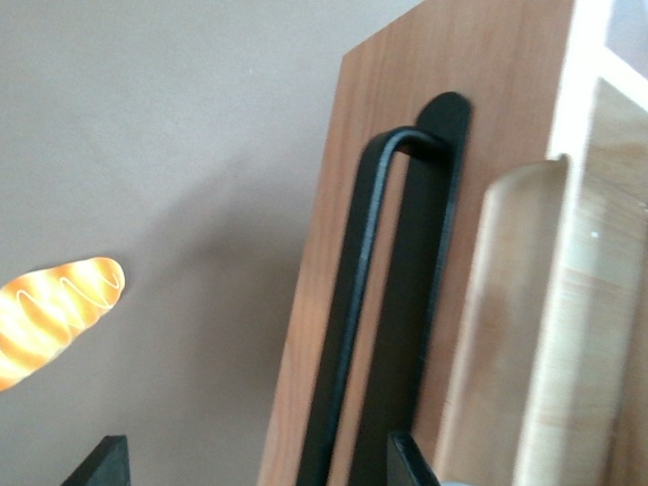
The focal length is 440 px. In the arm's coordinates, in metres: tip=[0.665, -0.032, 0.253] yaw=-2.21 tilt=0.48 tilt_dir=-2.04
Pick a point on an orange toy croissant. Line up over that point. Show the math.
Orange toy croissant: at (36, 315)
Where the gripper would land: (143, 318)
Offset right in the image: about -0.080 m
Offset up in the image: about 0.015 m
Image right, in the arm's axes = (cos(yaw), sin(yaw)) = (cos(-2.21), sin(-2.21)) = (-0.597, -0.803)
Image up, in the arm's axes = (-sin(yaw), cos(yaw)) = (0.803, -0.597)
Move = offset right * image right + offset up * image up = -0.080 * (-0.597, -0.803) + 0.015 * (0.803, -0.597) = (0.060, 0.055) m
Target = tip + move = (0.665, -0.032) + (0.060, 0.055) = (0.725, 0.023) m
Distance to move = sqrt(0.060^2 + 0.055^2) = 0.081 m
Already lined up (within 0.02 m)? 0.081 >= 0.02, so no
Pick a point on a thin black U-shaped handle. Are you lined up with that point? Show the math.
Thin black U-shaped handle: at (432, 142)
Where the gripper would land: (143, 318)
Offset right in the image: about 0.072 m
Offset up in the image: about 0.103 m
Image right, in the arm's axes = (cos(yaw), sin(yaw)) = (cos(-2.21), sin(-2.21)) = (-0.597, -0.803)
Image up, in the arm's axes = (-sin(yaw), cos(yaw)) = (0.803, -0.597)
Move = offset right * image right + offset up * image up = 0.072 * (-0.597, -0.803) + 0.103 * (0.803, -0.597) = (0.040, -0.119) m
Target = tip + move = (0.665, -0.032) + (0.040, -0.119) = (0.705, -0.151) m
Distance to move = sqrt(0.040^2 + (-0.119)^2) = 0.126 m
Lined up (within 0.02 m)? 0.126 >= 0.02, so no
